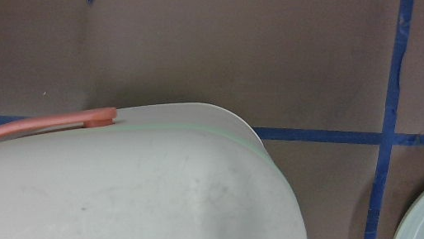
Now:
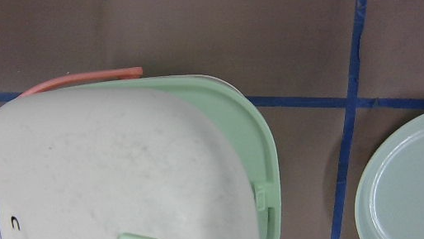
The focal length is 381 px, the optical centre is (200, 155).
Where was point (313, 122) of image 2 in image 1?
[340, 161]
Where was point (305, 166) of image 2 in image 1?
[328, 212]
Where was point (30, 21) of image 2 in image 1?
out of view
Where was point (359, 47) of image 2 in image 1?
[399, 72]
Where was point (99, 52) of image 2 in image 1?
[81, 70]
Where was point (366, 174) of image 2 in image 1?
[403, 227]
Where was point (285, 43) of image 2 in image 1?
[308, 65]
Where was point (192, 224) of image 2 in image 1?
out of view
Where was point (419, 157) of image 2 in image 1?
out of view
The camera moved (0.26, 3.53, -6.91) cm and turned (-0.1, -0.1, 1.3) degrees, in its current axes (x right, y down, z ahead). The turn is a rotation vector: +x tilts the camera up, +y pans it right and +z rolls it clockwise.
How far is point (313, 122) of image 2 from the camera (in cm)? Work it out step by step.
Same point in image 1: (340, 161)
Lens distortion: small
Corrected for the turn = (340, 161) rotated by (0.1, 0.1, -1.3) degrees = (341, 157)
Parallax in y = 157 - 122 = 35 px
Pixels from centre = 157 - 155 = 2 px
Depth = (focal length × move down - pixels from centre × move ahead) / parallax = (381 × 3.53 - 2 × (-6.91)) / 35 = (1344.93 - (-13.82)) / 35 = 1358.75 / 35 = 38.8 cm
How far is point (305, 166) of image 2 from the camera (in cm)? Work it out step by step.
Same point in image 1: (328, 212)
Lens distortion: small
Corrected for the turn = (328, 212) rotated by (0.1, 0.1, -1.3) degrees = (330, 208)
Parallax in y = 208 - 166 = 42 px
Pixels from centre = 208 - 155 = 53 px
Depth = (focal length × move down - pixels from centre × move ahead) / parallax = (381 × 3.53 - 53 × (-6.91)) / 42 = (1344.93 - (-366.23)) / 42 = 1711.16 / 42 = 40.7 cm
